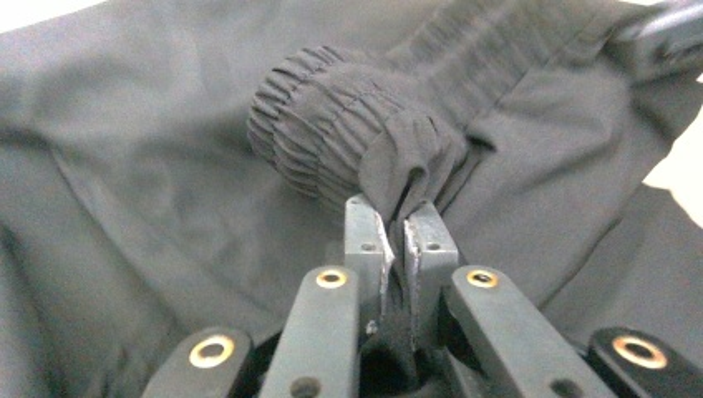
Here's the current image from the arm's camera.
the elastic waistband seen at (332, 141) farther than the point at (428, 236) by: 3 cm
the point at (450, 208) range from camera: 12 cm
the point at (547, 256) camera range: 14 cm
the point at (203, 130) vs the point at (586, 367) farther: the point at (203, 130)
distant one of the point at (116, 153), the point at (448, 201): the point at (116, 153)
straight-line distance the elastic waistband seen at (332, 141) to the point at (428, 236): 5 cm
